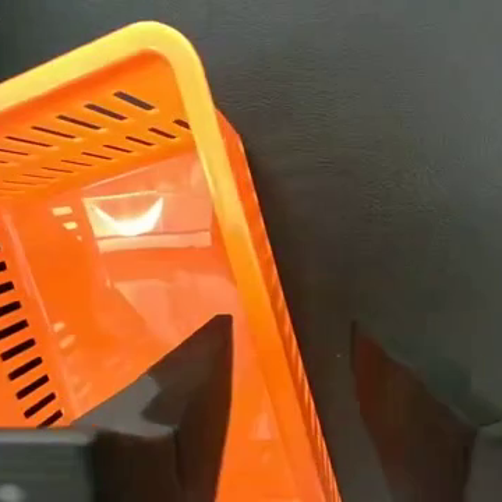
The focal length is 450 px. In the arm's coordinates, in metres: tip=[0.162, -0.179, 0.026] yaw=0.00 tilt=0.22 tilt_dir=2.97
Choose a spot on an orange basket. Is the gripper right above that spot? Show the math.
Orange basket: pixel (35, 237)
Where the gripper would land: (293, 334)
Offset right in the picture: about -0.102 m
Offset up in the picture: about 0.007 m
Picture right, in the arm's axes = (cos(yaw), sin(yaw)) = (cos(0.00), sin(0.00)) = (1.000, 0.000)
Picture up, in the arm's axes = (-sin(yaw), cos(yaw)) = (0.000, 1.000)
Move = offset right * picture right + offset up * picture up = -0.102 * (1.000, 0.000) + 0.007 * (0.000, 1.000) = (-0.102, 0.007) m
New position = tip + move = (0.162, -0.179) + (-0.102, 0.007) = (0.060, -0.172) m
Distance to move = sqrt((-0.102)^2 + 0.007^2) = 0.102 m
Lined up (within 0.02 m)? 0.102 >= 0.02, so no
